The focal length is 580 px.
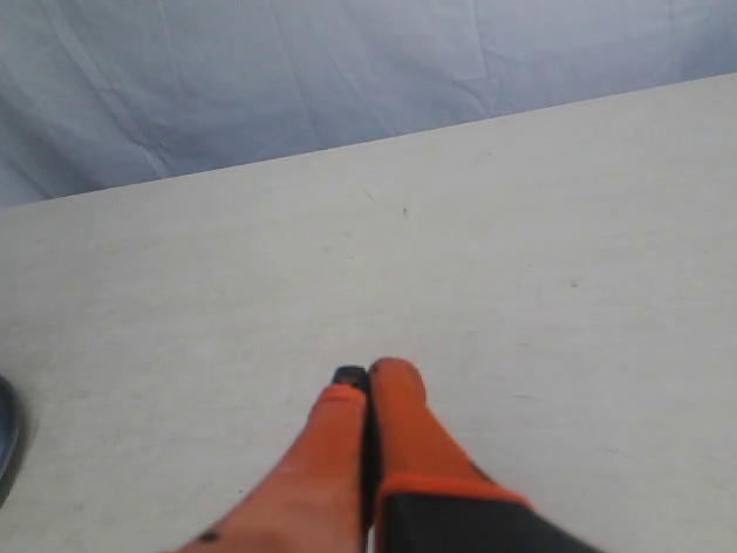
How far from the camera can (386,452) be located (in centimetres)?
9.1

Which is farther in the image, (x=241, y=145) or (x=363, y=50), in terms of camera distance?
(x=241, y=145)

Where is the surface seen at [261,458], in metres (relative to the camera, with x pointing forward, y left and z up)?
(0.339, 0.062, -0.105)

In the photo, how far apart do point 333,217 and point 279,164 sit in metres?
0.160

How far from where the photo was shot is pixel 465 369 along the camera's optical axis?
1.163 ft

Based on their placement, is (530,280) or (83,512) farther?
(530,280)

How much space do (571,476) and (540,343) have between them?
0.293 ft

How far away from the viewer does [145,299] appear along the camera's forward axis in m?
0.504

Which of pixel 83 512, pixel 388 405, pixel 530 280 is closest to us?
pixel 388 405

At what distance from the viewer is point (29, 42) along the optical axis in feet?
2.476

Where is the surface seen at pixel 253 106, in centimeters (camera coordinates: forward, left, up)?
(77.2, 15.5, 23.0)

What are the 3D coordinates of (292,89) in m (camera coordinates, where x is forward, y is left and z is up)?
(0.748, 0.100, 0.245)

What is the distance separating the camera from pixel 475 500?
0.073 metres

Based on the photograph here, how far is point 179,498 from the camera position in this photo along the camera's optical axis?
0.331 meters

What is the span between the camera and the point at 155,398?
40.1 centimetres

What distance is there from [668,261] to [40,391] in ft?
1.494

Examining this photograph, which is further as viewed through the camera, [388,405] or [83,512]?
[83,512]

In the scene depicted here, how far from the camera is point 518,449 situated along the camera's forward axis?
0.305 m

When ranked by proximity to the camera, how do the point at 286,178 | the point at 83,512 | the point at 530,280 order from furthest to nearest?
the point at 286,178, the point at 530,280, the point at 83,512

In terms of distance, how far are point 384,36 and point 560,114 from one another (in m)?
0.237

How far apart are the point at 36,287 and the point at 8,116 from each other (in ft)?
1.346

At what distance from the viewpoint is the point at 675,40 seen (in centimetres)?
65.7

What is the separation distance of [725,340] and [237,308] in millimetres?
331
